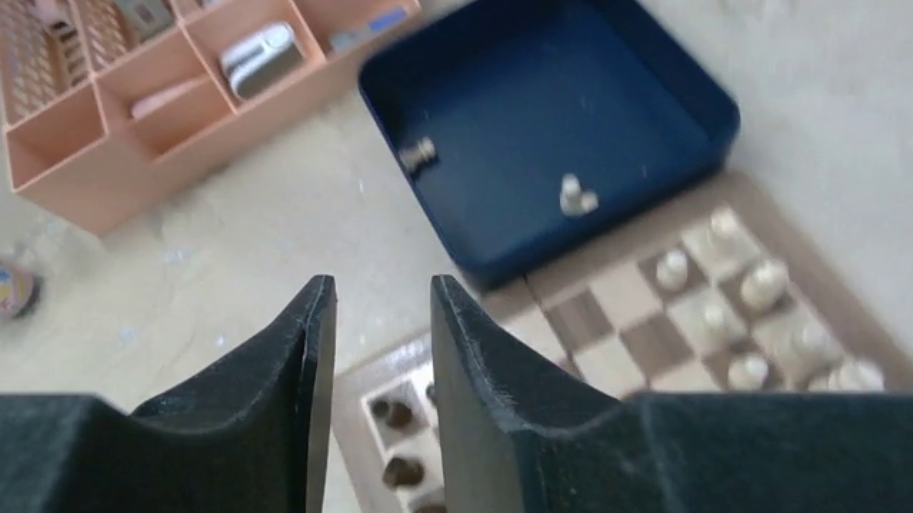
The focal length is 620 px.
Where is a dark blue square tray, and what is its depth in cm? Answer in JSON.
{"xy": [547, 85], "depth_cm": 45.2}
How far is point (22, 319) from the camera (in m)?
0.509
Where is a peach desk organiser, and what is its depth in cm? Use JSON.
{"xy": [97, 163], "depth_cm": 45.4}
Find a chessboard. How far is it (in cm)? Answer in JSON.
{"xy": [699, 302], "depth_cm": 33.9}
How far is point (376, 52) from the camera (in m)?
0.436
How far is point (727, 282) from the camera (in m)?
0.339
